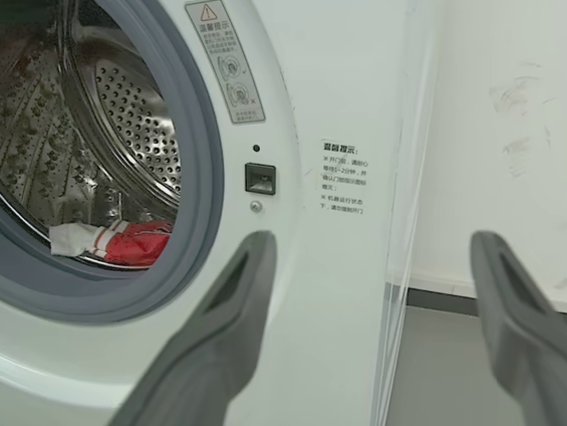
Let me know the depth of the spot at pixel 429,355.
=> 90.0 cm
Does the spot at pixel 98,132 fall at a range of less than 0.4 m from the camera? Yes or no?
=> No
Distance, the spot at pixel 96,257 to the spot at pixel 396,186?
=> 38.0 cm
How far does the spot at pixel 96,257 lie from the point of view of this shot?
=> 57.6 cm
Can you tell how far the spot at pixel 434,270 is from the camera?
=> 99.9 cm
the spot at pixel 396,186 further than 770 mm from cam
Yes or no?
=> No
